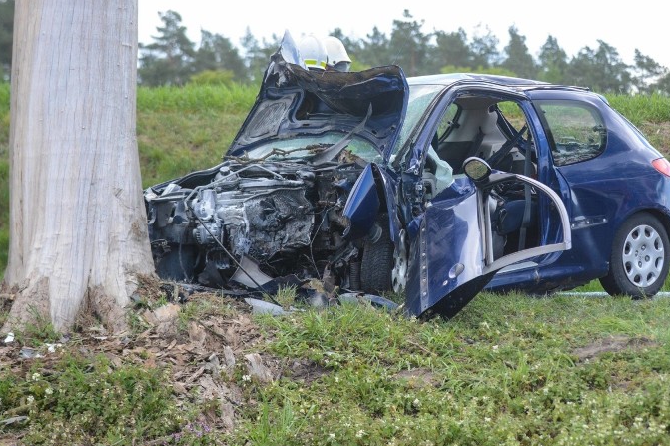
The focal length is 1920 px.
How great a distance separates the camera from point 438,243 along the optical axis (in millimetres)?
12537

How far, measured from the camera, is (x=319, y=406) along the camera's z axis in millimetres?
10036

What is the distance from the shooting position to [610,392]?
9937 millimetres

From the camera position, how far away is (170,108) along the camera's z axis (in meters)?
35.5

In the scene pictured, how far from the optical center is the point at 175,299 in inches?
491

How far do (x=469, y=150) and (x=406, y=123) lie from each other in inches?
82.5

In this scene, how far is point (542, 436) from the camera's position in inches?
362

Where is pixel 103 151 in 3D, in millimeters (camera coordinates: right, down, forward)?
(-1473, -457, 12195)

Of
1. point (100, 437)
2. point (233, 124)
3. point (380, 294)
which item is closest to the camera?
point (100, 437)

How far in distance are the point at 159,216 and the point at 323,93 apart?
164 centimetres

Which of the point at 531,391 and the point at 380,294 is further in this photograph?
the point at 380,294

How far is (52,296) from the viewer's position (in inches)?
462

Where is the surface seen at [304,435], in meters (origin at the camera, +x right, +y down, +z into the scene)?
(-0.15, 1.03, 9.32)

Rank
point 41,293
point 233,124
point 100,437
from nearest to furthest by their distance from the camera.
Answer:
point 100,437 < point 41,293 < point 233,124

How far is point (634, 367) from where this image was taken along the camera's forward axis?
10677 mm

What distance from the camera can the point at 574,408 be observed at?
9674 millimetres

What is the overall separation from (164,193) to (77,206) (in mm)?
3035

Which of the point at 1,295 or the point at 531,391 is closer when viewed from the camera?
the point at 531,391

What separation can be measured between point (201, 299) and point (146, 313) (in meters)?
0.99

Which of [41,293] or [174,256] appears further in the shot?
[174,256]

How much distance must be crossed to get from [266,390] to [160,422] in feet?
2.64

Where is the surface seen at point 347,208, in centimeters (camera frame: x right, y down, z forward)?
(9, -10, 1287)

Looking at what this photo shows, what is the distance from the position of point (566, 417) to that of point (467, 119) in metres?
7.33
